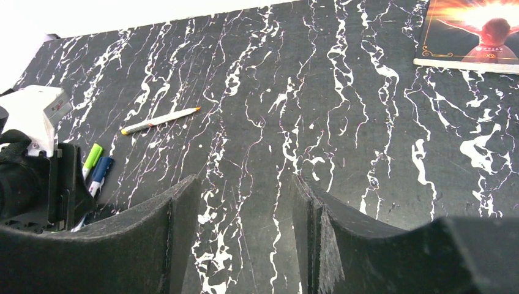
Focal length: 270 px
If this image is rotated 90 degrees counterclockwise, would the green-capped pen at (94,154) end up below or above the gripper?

below

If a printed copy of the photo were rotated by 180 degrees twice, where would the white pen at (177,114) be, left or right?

left

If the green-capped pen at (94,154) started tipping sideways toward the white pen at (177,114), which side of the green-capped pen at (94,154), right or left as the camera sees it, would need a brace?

right

